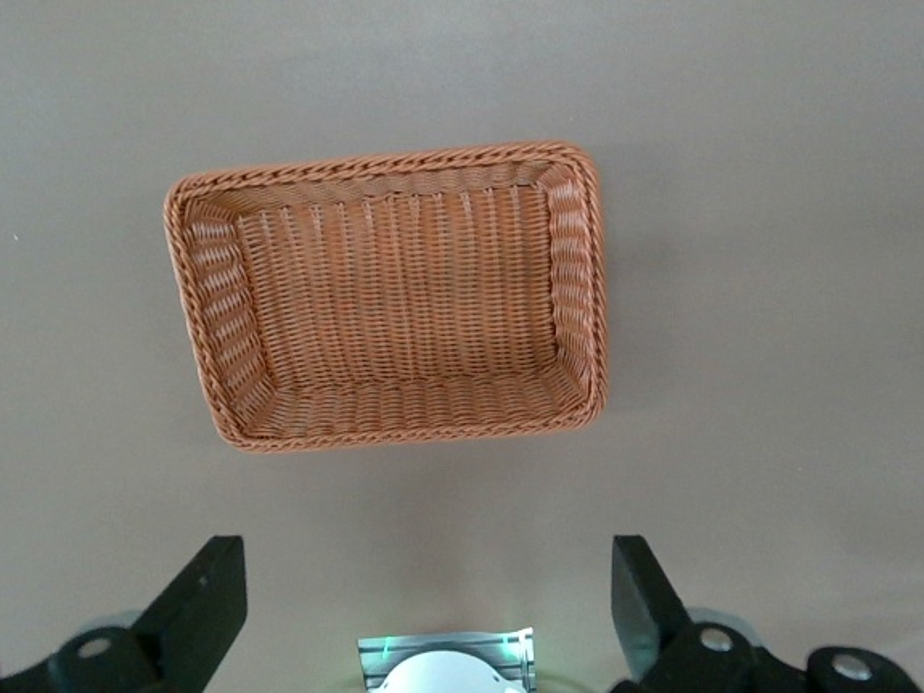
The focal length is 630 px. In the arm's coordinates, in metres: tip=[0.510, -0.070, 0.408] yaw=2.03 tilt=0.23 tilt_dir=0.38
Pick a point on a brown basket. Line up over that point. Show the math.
Brown basket: at (388, 298)
Where the gripper would land: (464, 239)
Offset right in the image ≈ -0.070 m
Offset up in the image ≈ -0.053 m
Image right, in the arm's axes = (cos(yaw), sin(yaw)) = (cos(2.03), sin(2.03)) = (-0.443, 0.896)
Image up, in the arm's axes = (-sin(yaw), cos(yaw)) = (-0.896, -0.443)
Move = offset right × image right + offset up × image up = -0.070 × (-0.443, 0.896) + (-0.053) × (-0.896, -0.443) = (0.078, -0.039) m
New position = tip + move = (0.510, -0.070) + (0.078, -0.039) = (0.588, -0.109) m
Length of the move = √(0.078² + (-0.039)²) = 0.087 m
Lined up already (within 0.02 m)? 0.087 ≥ 0.02, so no
